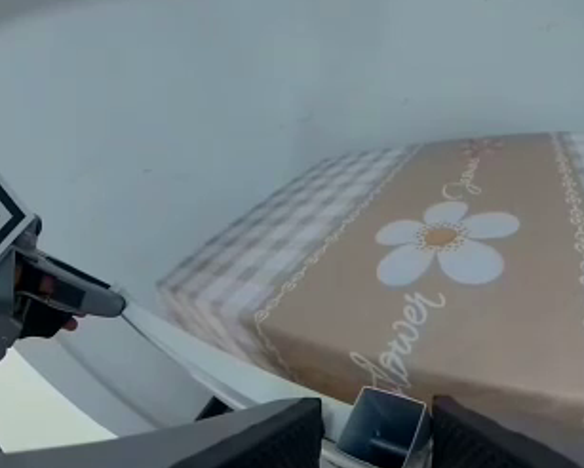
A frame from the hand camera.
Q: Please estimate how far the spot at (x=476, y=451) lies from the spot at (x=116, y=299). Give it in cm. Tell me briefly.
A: Looks like 33.6cm.
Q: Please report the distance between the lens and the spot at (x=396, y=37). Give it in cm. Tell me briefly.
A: 62.9cm.
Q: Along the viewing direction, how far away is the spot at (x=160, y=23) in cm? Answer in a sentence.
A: It's roughly 96.4cm from the lens.
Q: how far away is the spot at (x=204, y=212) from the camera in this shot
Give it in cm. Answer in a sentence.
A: It's about 112.2cm away.
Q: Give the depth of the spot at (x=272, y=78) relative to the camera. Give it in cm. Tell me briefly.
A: 94.5cm from the camera.
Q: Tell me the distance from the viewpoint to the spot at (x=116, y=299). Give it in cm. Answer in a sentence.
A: It's about 29.5cm away.
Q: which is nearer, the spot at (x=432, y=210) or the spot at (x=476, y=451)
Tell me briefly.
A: The spot at (x=476, y=451), I think.
